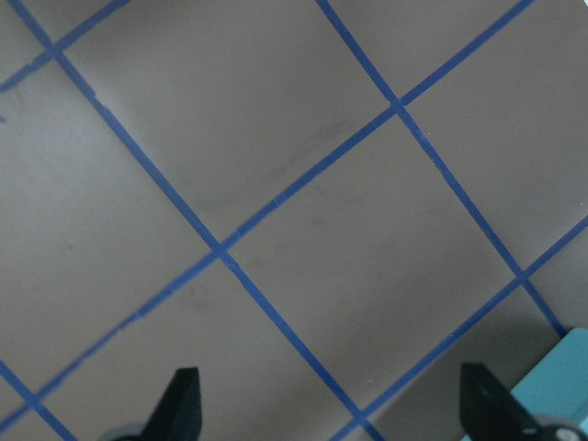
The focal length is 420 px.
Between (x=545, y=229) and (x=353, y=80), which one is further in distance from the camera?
(x=545, y=229)

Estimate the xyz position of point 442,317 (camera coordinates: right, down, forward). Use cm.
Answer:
(15.8, 11.0, 47.0)

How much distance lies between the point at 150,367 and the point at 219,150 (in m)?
0.23

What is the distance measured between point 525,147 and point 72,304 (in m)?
0.51

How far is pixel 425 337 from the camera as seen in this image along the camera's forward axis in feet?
1.54

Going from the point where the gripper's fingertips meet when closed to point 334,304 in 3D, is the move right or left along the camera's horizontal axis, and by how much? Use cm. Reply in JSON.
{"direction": "right", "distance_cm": 2.7}

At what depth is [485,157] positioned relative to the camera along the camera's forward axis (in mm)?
463

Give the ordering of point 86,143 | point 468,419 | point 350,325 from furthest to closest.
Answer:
point 350,325 > point 86,143 > point 468,419

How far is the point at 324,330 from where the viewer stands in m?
0.46

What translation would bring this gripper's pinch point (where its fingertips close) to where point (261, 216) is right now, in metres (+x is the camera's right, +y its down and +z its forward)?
(-0.050, -0.061, 0.281)

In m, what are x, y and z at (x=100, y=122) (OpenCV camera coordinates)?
(-0.196, -0.094, 0.417)

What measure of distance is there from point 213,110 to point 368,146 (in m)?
0.16

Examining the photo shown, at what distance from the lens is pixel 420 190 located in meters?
0.46

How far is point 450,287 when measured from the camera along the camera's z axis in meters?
0.47

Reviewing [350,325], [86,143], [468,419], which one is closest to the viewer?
[468,419]

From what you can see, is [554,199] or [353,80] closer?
[353,80]

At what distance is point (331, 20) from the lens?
435 mm

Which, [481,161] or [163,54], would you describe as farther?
[481,161]

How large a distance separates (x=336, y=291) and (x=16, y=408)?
0.35m

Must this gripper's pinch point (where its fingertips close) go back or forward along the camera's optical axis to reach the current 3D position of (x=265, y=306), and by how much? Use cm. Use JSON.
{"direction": "forward", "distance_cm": 28.7}

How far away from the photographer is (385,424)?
0.47 metres

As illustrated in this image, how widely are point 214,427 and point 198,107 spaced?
33.5 cm

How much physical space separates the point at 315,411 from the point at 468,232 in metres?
0.26

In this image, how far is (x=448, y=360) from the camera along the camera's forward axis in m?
0.47

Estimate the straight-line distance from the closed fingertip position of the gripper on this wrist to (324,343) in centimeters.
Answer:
30.7

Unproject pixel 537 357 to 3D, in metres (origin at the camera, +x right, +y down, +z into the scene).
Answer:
(0.273, 0.161, 0.486)

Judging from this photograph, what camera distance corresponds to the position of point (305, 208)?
17.52 inches
